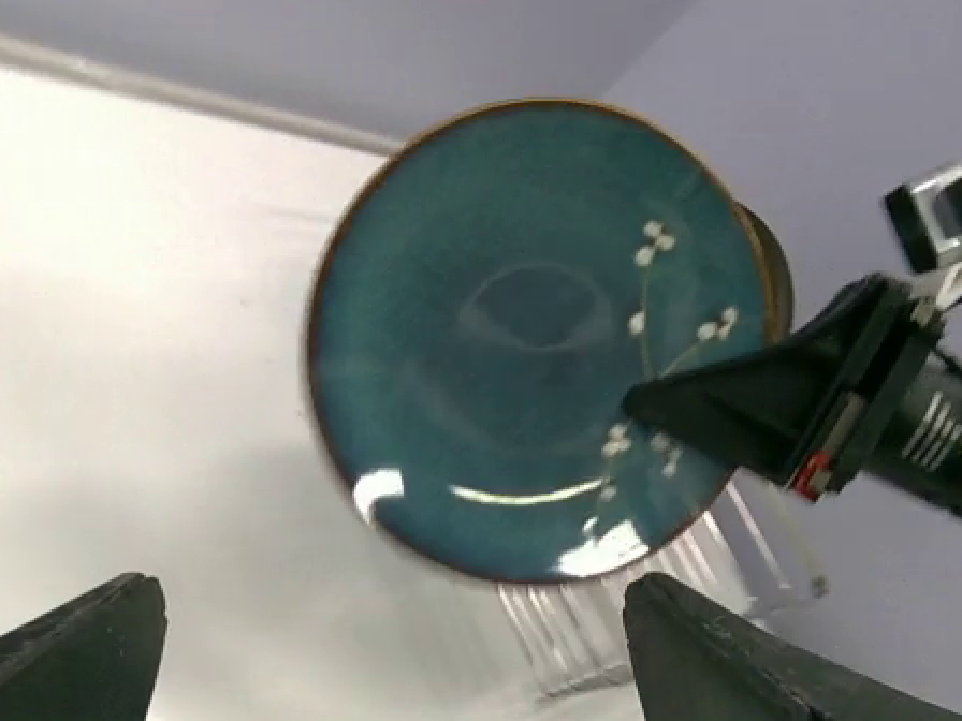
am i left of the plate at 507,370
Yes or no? yes
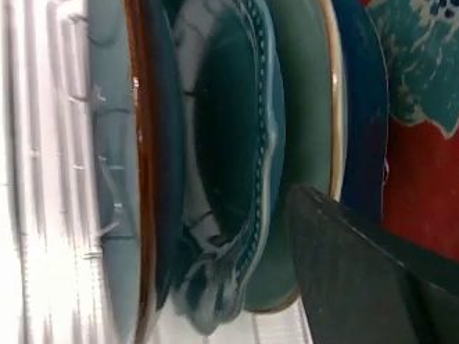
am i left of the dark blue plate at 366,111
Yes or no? yes
